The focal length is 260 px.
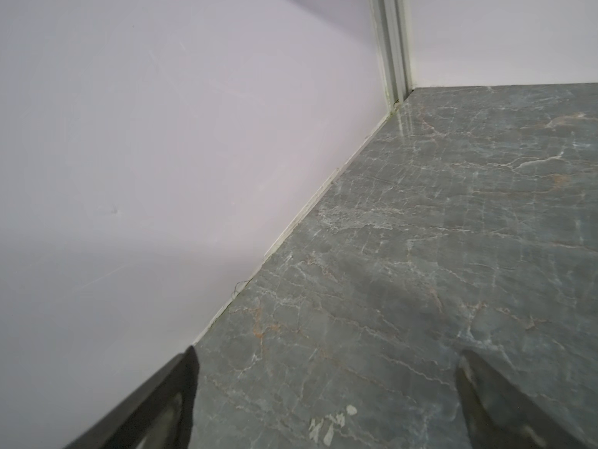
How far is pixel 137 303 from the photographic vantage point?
261 millimetres

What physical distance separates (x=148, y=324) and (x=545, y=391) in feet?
1.049

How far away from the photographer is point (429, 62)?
397 mm

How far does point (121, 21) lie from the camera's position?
0.688 feet

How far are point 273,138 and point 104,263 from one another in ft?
0.662

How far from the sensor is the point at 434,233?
237 millimetres

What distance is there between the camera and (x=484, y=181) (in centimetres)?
24.8

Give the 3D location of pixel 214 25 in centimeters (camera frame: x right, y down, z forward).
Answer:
(-7.9, -17.6, 25.1)

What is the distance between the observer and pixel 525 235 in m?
0.199

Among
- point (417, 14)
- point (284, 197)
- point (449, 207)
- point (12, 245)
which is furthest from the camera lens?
point (417, 14)

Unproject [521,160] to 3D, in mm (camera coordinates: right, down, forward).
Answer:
(225, -60, 244)

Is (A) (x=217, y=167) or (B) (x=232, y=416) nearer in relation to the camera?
(B) (x=232, y=416)

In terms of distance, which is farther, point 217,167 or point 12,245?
point 217,167

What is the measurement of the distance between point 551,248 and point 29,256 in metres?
0.396

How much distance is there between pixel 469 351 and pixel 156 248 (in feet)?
0.904

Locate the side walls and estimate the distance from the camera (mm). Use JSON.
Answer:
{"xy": [105, 194], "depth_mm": 229}

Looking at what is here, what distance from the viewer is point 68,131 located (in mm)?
206

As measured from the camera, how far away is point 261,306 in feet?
0.900
